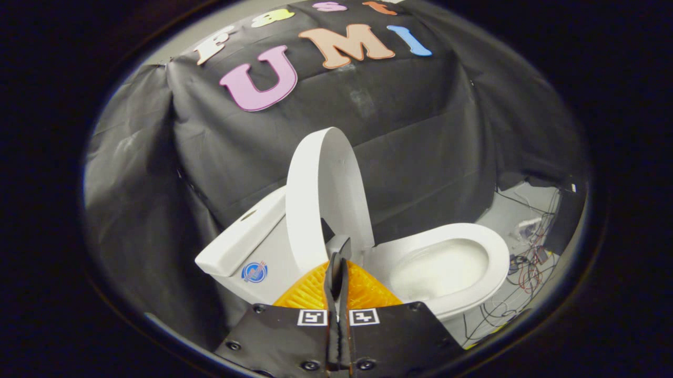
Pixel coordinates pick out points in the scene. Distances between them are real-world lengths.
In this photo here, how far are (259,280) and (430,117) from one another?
845 mm

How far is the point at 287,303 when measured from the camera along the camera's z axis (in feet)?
0.248

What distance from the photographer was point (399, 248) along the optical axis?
0.446 meters

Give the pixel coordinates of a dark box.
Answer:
(564, 220)

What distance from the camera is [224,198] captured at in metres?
0.586

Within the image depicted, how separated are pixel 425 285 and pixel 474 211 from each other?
71.1 centimetres

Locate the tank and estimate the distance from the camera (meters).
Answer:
(244,236), 0.233 meters

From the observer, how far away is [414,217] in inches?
29.40

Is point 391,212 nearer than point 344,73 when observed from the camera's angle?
No

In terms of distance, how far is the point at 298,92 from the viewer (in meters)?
0.508

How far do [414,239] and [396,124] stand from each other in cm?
49.3

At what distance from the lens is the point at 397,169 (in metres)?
0.663

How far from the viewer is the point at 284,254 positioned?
295 mm

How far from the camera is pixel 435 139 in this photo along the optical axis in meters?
0.642

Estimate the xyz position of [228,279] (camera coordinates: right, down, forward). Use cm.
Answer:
(-16.2, 13.9, 18.3)

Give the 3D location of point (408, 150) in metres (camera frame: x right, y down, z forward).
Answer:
(0.275, -0.211, 0.644)

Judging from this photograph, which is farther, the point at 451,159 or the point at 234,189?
the point at 451,159

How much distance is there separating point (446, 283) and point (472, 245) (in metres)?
0.136

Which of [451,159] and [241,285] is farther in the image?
[451,159]
